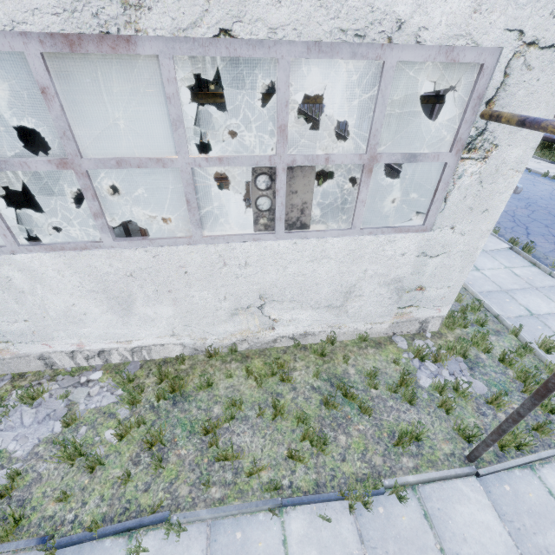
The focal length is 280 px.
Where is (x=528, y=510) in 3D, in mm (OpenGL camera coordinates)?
(3580, -3320, -3957)

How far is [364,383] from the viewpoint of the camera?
5496 mm

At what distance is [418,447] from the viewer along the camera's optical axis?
4594 mm

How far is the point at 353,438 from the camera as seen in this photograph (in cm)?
468

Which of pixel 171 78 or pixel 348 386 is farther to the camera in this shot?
pixel 348 386

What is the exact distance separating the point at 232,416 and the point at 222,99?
5.03 meters

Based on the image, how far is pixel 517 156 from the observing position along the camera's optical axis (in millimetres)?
4227

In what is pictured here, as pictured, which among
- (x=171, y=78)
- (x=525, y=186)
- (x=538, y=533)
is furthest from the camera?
(x=525, y=186)

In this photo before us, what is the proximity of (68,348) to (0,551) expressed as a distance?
285 cm

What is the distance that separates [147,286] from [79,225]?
6.95m

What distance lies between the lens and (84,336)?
522 centimetres

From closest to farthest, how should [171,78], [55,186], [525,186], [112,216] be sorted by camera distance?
[171,78], [55,186], [112,216], [525,186]

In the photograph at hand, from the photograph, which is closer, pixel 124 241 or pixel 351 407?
pixel 124 241

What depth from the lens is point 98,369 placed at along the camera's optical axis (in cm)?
563

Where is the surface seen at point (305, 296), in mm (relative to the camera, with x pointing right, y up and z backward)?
(546, -361, -5371)

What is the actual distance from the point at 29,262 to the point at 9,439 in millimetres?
2985

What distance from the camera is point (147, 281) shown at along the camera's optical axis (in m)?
4.68

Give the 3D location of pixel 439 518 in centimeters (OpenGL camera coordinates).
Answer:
(224, -333, -384)

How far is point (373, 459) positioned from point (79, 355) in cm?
573

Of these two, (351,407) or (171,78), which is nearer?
(171,78)

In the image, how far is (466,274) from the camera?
221 inches

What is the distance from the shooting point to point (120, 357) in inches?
225

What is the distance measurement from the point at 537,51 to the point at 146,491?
7852mm
